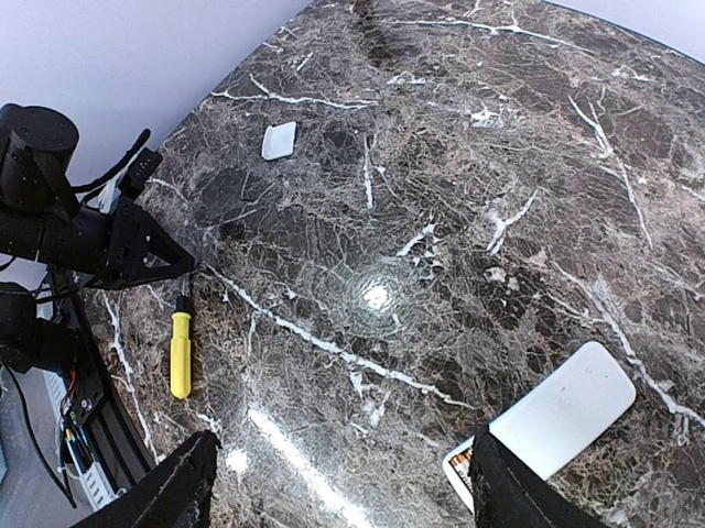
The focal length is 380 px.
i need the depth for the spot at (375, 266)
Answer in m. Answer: Around 0.303m
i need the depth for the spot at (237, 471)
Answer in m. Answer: Around 0.273m
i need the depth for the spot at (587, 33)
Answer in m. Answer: Around 0.319m
